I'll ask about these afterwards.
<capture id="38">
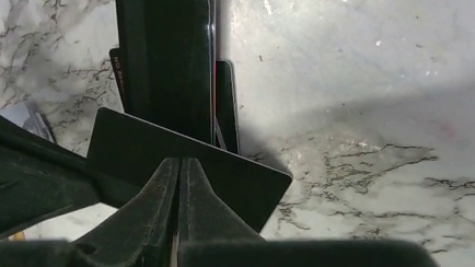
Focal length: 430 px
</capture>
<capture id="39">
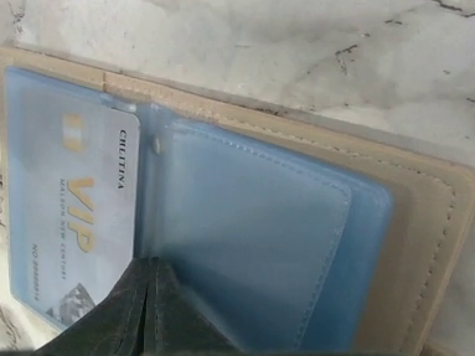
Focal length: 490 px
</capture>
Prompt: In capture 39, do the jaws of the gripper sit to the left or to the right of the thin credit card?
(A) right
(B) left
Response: (A)

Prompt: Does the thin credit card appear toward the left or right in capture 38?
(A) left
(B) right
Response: (A)

